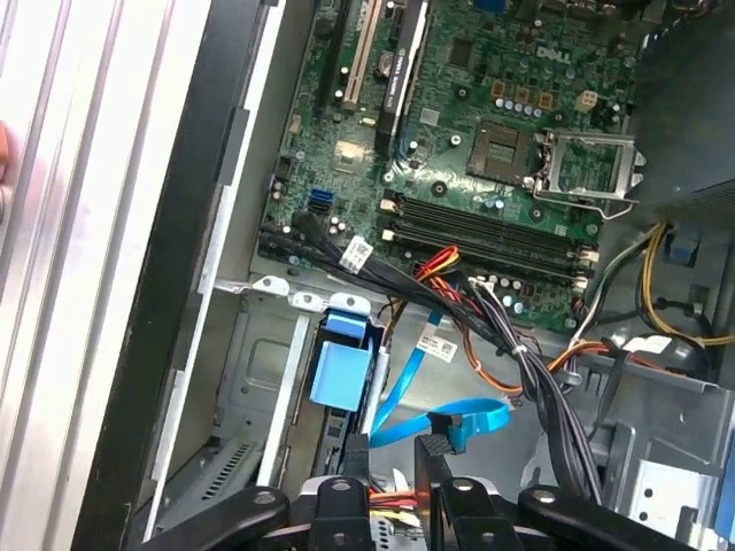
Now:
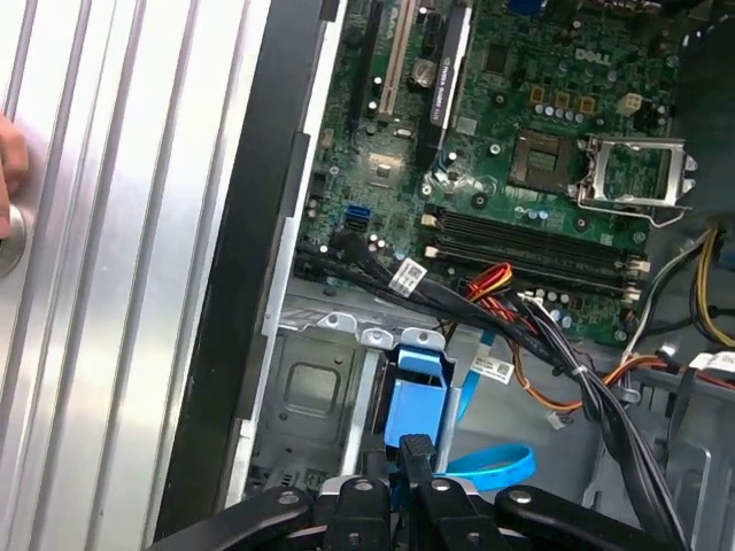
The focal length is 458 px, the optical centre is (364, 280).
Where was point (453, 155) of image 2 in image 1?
[413, 144]
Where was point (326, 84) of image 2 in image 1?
[267, 65]
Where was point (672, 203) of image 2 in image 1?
[621, 196]
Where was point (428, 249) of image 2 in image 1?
[386, 232]
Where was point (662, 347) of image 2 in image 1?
[611, 336]
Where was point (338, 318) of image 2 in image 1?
[271, 281]
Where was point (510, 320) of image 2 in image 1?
[457, 301]
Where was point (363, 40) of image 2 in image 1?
[333, 32]
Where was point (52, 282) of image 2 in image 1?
[27, 254]
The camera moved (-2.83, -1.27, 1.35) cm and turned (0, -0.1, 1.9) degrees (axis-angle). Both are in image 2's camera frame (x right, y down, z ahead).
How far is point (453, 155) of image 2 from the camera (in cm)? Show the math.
Same point in image 1: (413, 144)
Lens distortion: small
With the camera's turn undone = (413, 144) rotated by (0, 0.1, -1.9) degrees = (409, 142)
Parallax in x = 409 - 453 = -44 px
Pixels from centre = 409 - 364 = 45 px
Depth = (focal length × move right - pixels from centre × move ahead) / parallax = (458 × (-2.83) - 45 × 1.35) / (-44) = (-1296.14 - 60.75) / (-44) = -1356.89 / (-44) = 30.8 cm
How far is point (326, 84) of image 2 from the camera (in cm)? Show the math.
Same point in image 1: (267, 65)
Lens distortion: small
With the camera's turn undone = (267, 65) rotated by (0, 0.1, -1.9) degrees = (261, 68)
Parallax in x = 261 - 326 = -65 px
Pixels from centre = 261 - 364 = -103 px
Depth = (focal length × move right - pixels from centre × move ahead) / parallax = (458 × (-2.83) - (-103) × 1.35) / (-65) = (-1296.14 - (-139.05)) / (-65) = -1157.09 / (-65) = 17.8 cm
